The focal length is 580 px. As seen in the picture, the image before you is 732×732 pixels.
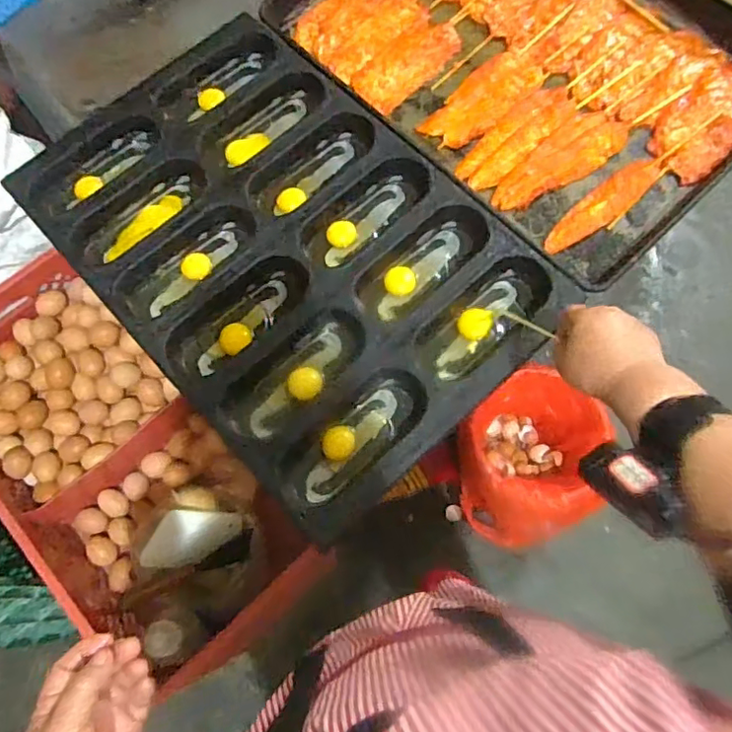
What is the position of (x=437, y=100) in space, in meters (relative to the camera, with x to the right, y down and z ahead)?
(0.095, -0.354, 0.776)

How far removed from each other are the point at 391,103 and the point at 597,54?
0.896 feet

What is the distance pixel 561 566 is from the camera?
4.131ft

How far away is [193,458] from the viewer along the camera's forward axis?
1003 mm

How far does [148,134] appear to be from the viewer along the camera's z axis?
766 millimetres

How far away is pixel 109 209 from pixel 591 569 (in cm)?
113.3

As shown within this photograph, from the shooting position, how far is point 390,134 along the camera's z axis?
72.9 cm

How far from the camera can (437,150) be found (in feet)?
2.491

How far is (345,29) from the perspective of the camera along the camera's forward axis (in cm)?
82.3

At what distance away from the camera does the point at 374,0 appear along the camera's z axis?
0.823 metres

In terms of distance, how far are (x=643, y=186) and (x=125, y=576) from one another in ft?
3.013

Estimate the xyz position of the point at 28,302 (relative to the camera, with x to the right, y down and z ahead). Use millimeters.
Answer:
(-573, -108, 960)

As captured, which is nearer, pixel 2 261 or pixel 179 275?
pixel 179 275

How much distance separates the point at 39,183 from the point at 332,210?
14.64 inches

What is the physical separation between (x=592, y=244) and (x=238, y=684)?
103.8 cm

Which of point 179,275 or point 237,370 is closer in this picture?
point 237,370

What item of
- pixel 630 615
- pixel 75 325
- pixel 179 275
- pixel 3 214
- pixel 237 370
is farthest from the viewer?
pixel 630 615

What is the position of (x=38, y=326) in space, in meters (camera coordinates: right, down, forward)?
(-0.556, -0.068, 0.964)

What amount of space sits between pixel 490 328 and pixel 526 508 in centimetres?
53.9

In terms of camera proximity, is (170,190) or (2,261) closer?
(170,190)

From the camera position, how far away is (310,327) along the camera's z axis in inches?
26.09

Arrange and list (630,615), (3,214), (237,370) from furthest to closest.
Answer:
(630,615)
(3,214)
(237,370)

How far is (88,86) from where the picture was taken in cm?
87.8
